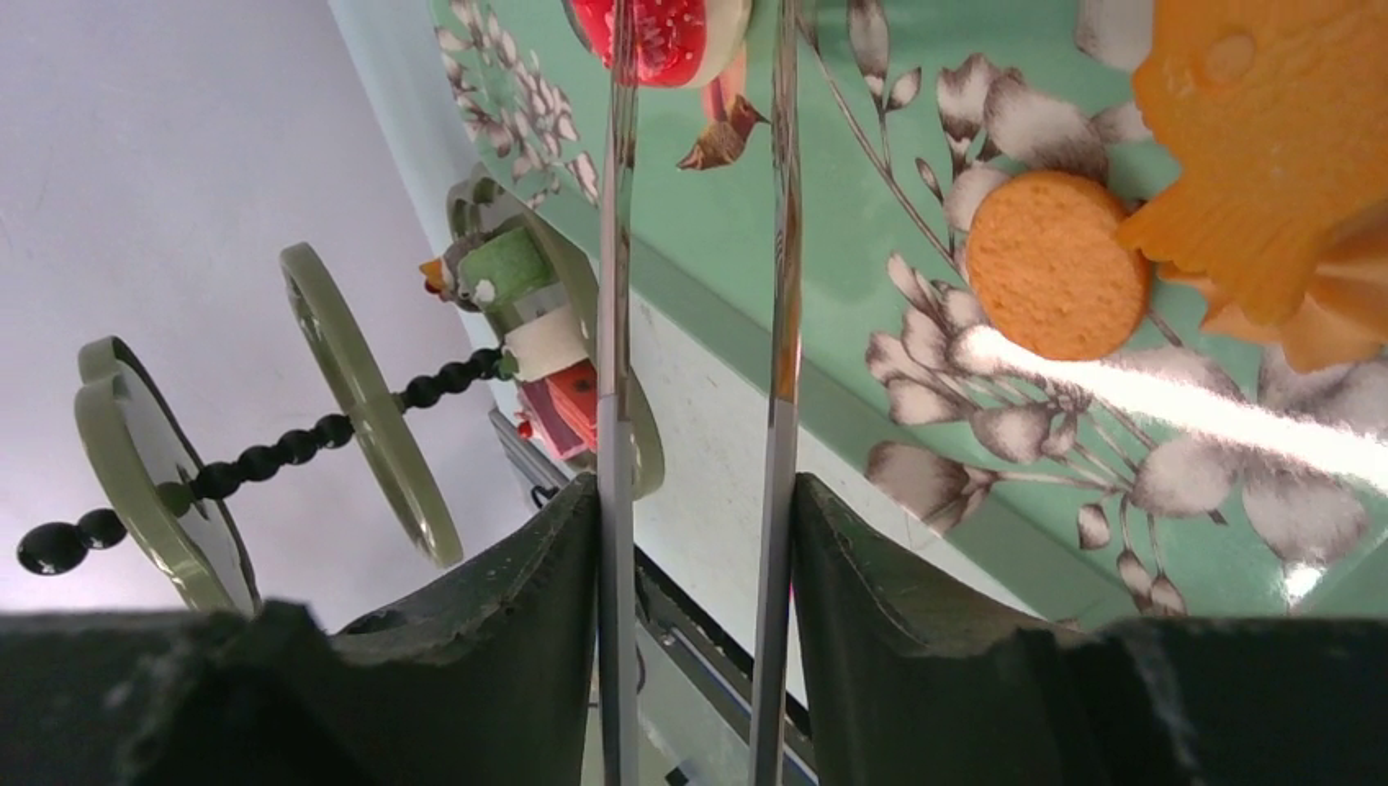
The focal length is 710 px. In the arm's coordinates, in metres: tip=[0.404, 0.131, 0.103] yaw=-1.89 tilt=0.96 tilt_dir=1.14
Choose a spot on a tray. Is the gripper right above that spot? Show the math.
Tray: pixel (1182, 459)
Spot straight below the gripper: (978, 318)
Offset right in the picture ≈ 0.057 m
Offset up in the picture ≈ -0.003 m
Picture right, in the arm's axes = (cos(yaw), sin(yaw)) = (cos(-1.89), sin(-1.89)) = (-0.314, -0.949)
Picture up, in the arm's axes = (-sin(yaw), cos(yaw)) = (0.949, -0.314)
Move = offset right · picture right + offset up · picture up = 0.057 · (-0.314, -0.949) + (-0.003) · (0.949, -0.314) = (-0.021, -0.053) m
Goal = tip + move = (0.404, 0.131) + (-0.021, -0.053) = (0.383, 0.078) m
Distance to move = √((-0.021)² + (-0.053)²) = 0.057 m
Lined up (within 0.02 m)? 0.057 ≥ 0.02, so no
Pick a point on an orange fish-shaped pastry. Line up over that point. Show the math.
Orange fish-shaped pastry: pixel (1259, 81)
Spot straight below the gripper: (978, 318)
Offset right in the picture ≈ 0.041 m
Offset up in the picture ≈ 0.080 m
Picture right, in the arm's axes = (cos(yaw), sin(yaw)) = (cos(-1.89), sin(-1.89)) = (-0.314, -0.949)
Picture up, in the arm's axes = (-sin(yaw), cos(yaw)) = (0.949, -0.314)
Move = offset right · picture right + offset up · picture up = 0.041 · (-0.314, -0.949) + 0.080 · (0.949, -0.314) = (0.063, -0.064) m
Goal = tip + move = (0.404, 0.131) + (0.063, -0.064) = (0.467, 0.067) m
Distance to move = √(0.063² + (-0.064)²) = 0.090 m
Lined up already (within 0.02 m)? 0.090 ≥ 0.02, so no
